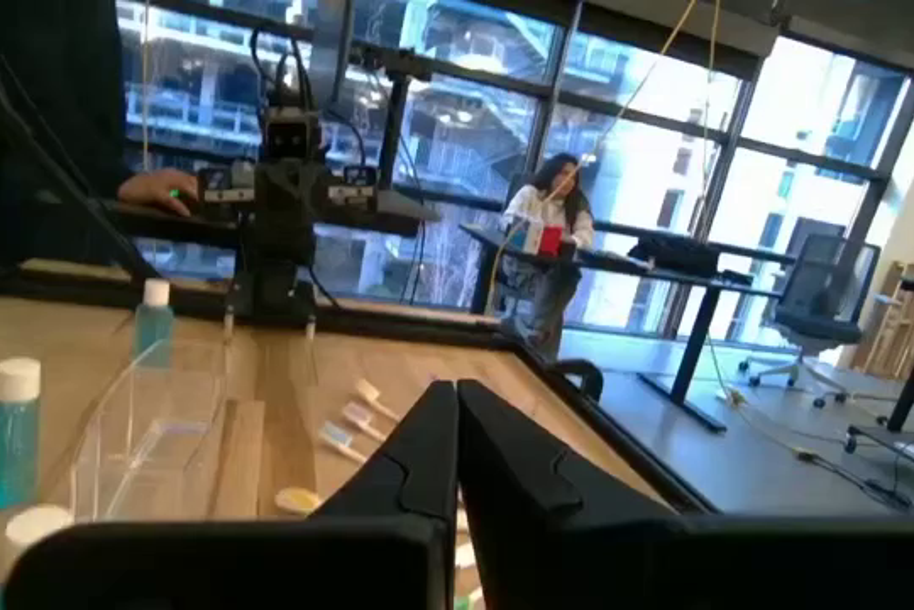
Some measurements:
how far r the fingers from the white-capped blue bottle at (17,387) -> 0.327 m
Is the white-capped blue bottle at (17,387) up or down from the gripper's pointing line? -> down
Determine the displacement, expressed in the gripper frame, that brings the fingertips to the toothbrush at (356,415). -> left: 0.064 m, down: 0.229 m, forward: 0.360 m
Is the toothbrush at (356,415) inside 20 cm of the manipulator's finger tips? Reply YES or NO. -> NO
